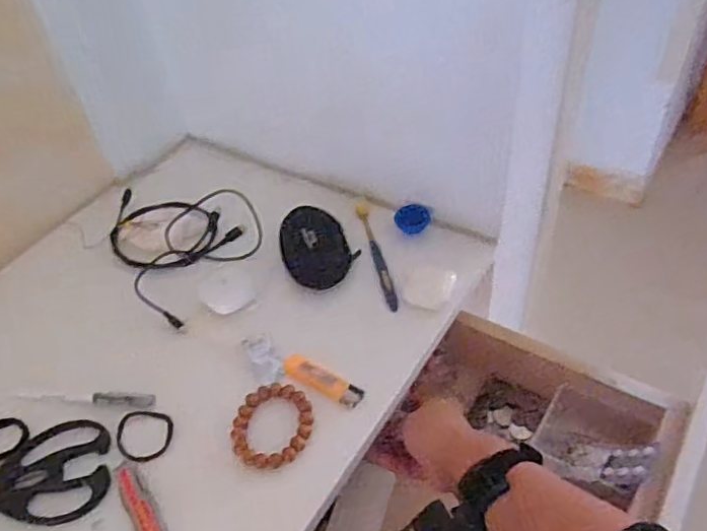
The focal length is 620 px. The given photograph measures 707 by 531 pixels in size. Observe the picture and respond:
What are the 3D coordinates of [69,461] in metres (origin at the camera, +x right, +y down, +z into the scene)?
(-0.252, 0.174, 0.544)

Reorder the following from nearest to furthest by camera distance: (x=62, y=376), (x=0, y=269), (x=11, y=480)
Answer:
(x=11, y=480) → (x=62, y=376) → (x=0, y=269)

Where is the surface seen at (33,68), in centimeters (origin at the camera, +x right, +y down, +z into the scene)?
(-36.1, -22.2, 71.4)

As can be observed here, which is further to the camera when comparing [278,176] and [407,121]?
[278,176]

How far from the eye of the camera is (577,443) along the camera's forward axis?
639 mm

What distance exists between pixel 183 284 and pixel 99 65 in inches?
11.80

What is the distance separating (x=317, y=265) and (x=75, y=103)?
362 millimetres

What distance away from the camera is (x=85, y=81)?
0.75 meters

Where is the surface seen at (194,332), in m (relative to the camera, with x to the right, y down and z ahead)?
(-0.163, 0.069, 0.631)

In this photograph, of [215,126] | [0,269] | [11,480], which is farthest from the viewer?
[215,126]

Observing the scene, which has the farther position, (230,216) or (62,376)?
(230,216)

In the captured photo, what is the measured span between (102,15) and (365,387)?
0.53 meters

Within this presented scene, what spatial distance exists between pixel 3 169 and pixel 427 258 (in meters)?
0.50

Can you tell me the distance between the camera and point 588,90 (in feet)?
7.40

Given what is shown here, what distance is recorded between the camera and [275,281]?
663 mm

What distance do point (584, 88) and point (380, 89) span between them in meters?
1.78

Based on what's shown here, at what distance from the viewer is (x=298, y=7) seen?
0.74 m

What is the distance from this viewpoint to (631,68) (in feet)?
6.82

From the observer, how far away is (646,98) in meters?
2.08

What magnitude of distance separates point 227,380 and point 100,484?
5.48 inches

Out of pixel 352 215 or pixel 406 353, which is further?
pixel 352 215

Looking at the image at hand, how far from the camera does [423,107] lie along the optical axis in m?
0.72

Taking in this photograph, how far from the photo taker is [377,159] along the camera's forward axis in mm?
772
